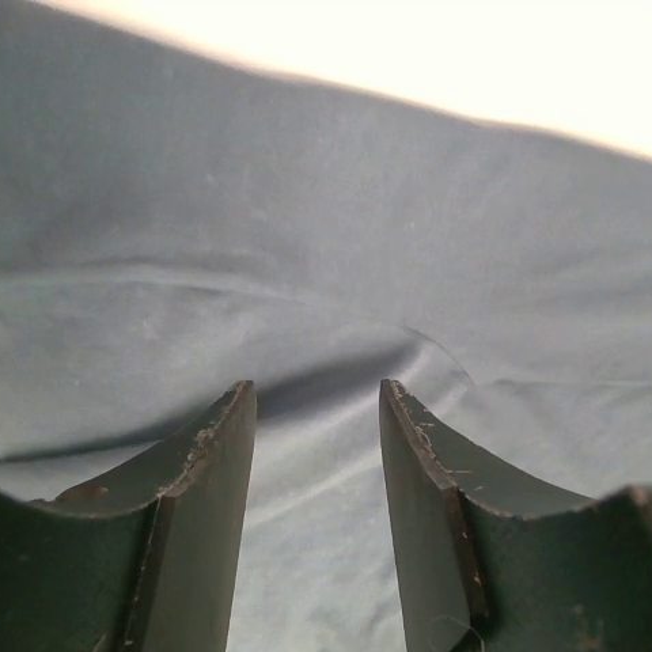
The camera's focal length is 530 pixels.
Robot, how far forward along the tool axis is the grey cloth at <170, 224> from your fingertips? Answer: 69mm
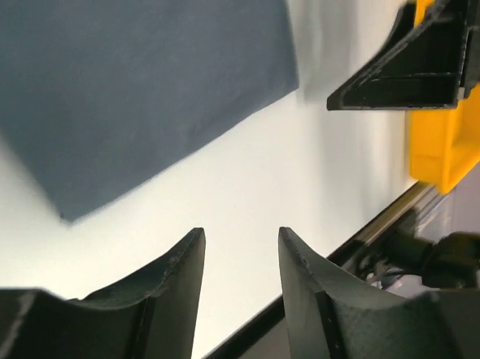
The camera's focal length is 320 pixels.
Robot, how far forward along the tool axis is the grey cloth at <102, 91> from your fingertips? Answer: 97mm
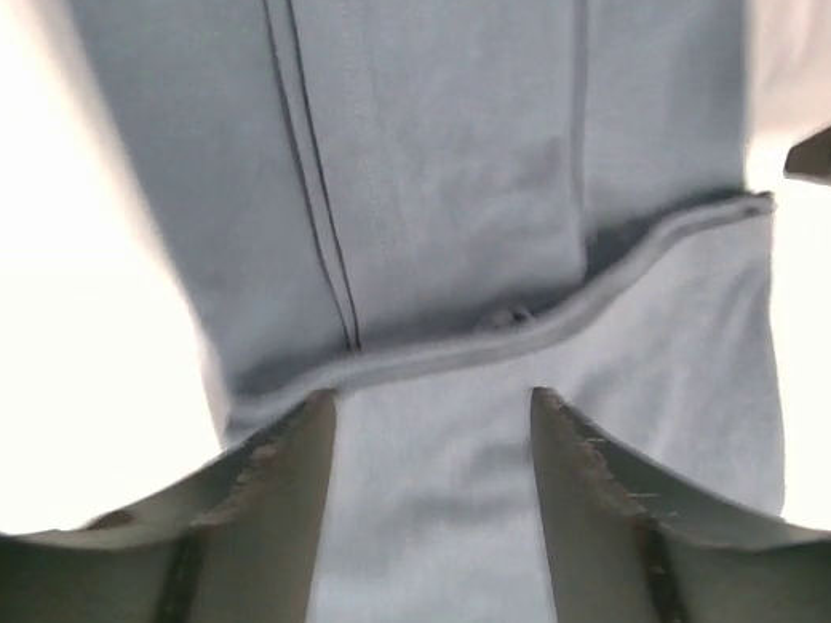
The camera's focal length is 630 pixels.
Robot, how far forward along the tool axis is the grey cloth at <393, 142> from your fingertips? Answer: 93mm
